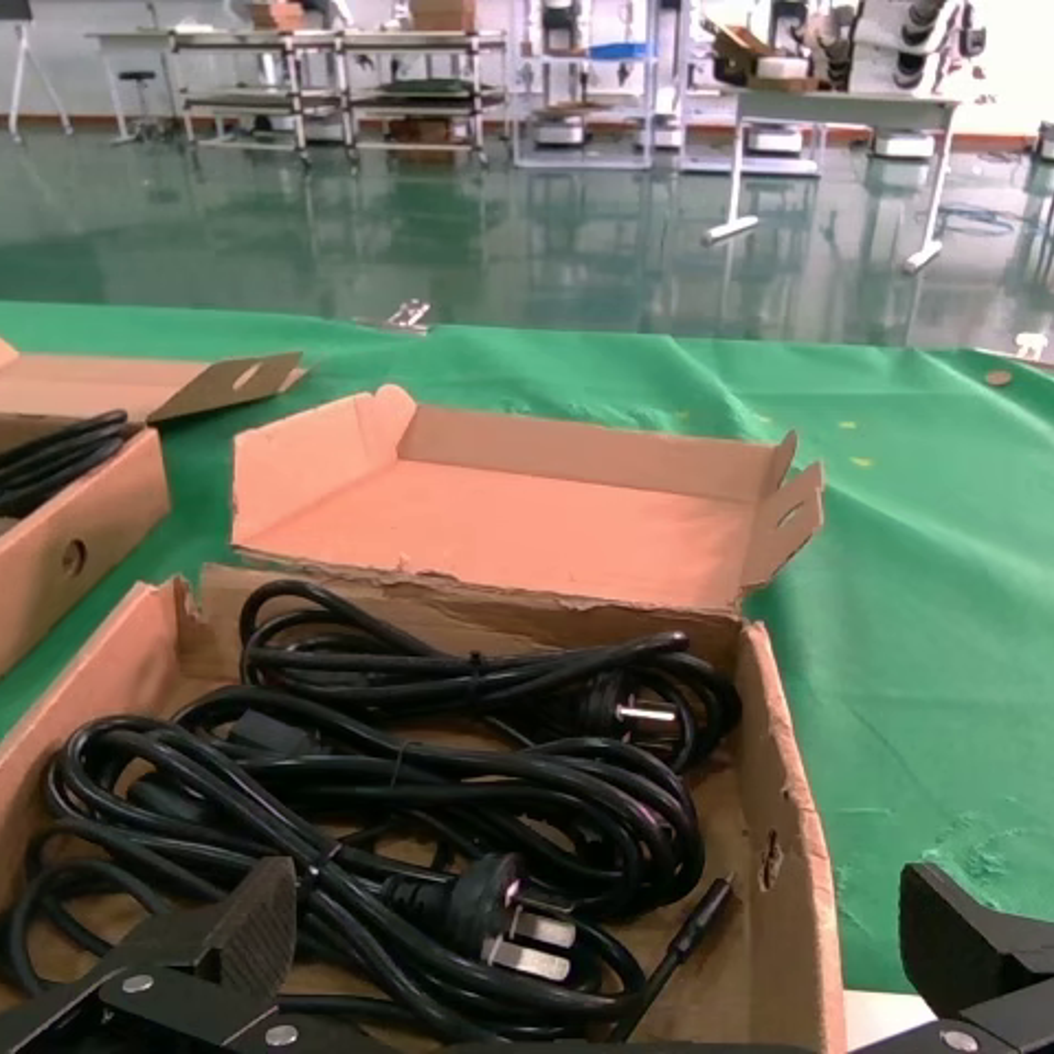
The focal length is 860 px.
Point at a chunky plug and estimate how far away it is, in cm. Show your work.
Location: (475, 912)
Edge pixels: (389, 878), (574, 928)
Span in the image = √((574 − 389)² + (928 − 878)²) = 192 px
True span ≈ 5.7 cm
Distance from the camera = focal length × true span ÷ span in the image = 860 × 5.7 ÷ 192 = 25.5 cm
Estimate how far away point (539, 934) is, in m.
0.247
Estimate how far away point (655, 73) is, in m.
4.084
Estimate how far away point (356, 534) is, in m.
0.428
